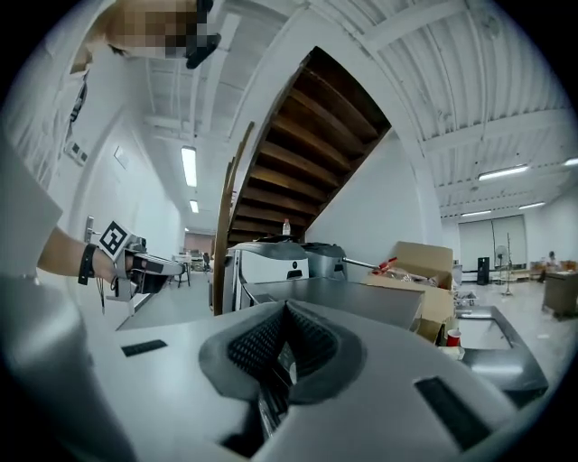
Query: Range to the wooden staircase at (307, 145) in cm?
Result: approximately 122 centimetres
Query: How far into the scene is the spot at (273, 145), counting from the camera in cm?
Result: approximately 118 centimetres
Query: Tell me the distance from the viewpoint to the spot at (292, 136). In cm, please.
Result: approximately 111 centimetres
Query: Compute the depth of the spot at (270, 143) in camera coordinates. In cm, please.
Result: approximately 117 centimetres
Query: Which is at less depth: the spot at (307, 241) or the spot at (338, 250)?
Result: the spot at (338, 250)
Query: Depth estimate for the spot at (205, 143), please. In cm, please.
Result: approximately 160 centimetres
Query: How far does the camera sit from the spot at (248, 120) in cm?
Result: approximately 114 centimetres
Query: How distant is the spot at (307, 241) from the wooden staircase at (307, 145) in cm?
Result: approximately 144 centimetres
